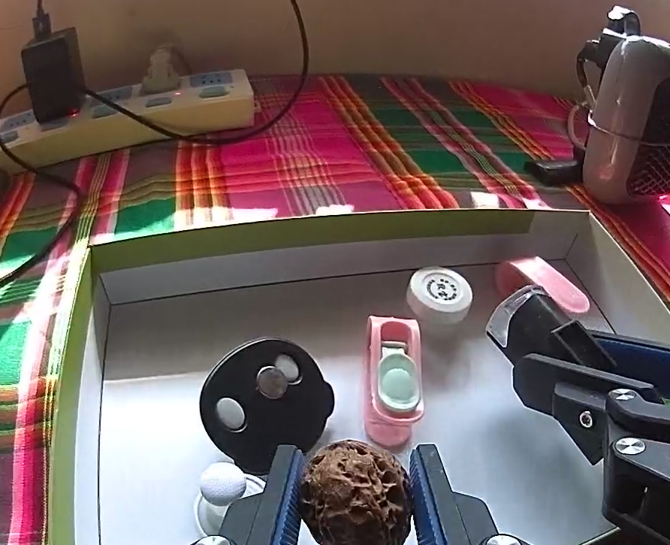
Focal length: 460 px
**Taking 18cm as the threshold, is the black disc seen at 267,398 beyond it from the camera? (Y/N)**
N

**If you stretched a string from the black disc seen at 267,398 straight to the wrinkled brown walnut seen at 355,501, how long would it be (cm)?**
5.6cm

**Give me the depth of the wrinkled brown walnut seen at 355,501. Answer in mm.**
93mm

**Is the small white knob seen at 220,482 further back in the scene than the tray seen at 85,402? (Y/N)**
N

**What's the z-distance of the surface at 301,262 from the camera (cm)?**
19.9cm

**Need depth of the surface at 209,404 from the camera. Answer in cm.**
13.4cm

